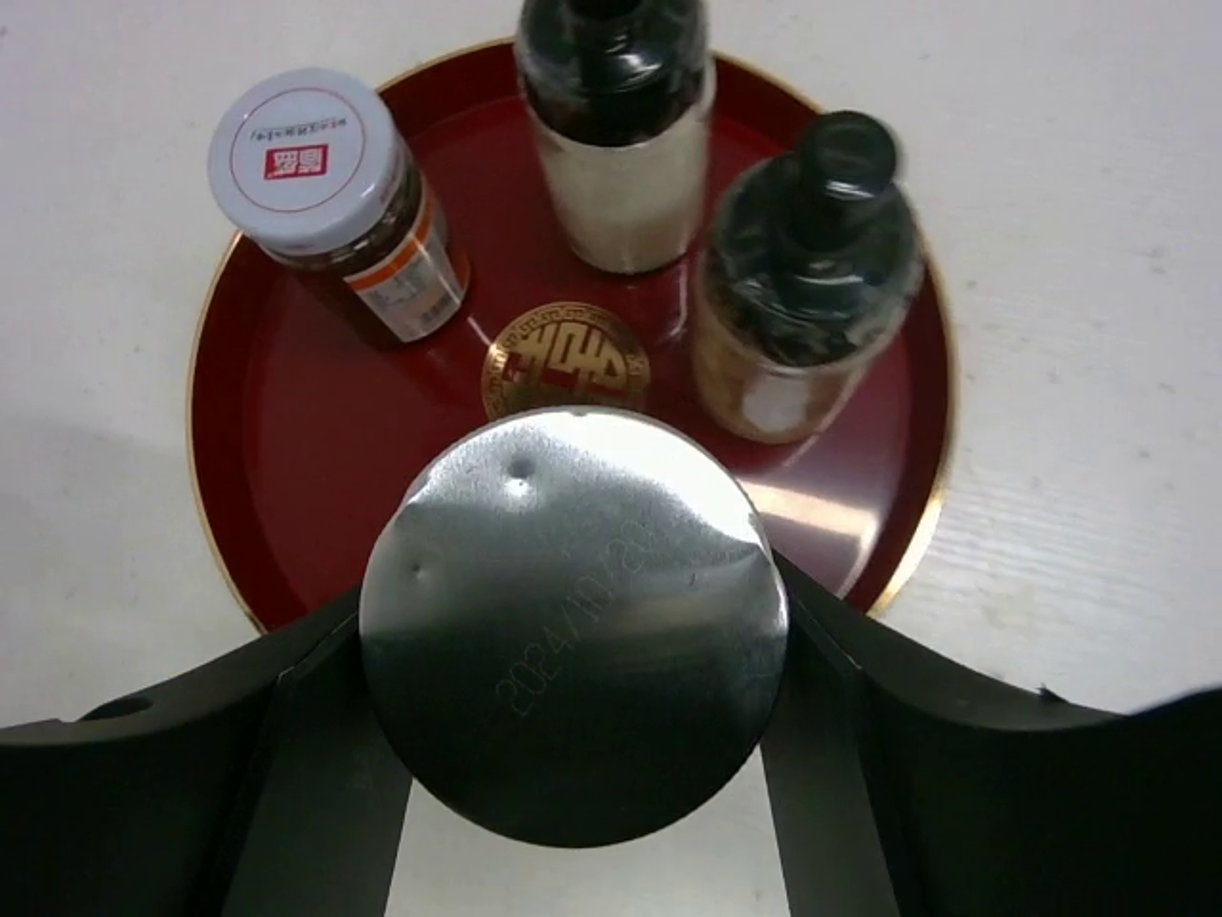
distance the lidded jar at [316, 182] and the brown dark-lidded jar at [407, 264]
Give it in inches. 1.7 inches
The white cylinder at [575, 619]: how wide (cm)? 5.5 centimeters
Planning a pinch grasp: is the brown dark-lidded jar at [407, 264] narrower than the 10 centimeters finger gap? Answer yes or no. Yes
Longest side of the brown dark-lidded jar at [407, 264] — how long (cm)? 10.5 centimeters
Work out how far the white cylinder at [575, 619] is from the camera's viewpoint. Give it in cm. 9.6 centimeters
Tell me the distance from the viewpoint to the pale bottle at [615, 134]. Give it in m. 0.231 meters
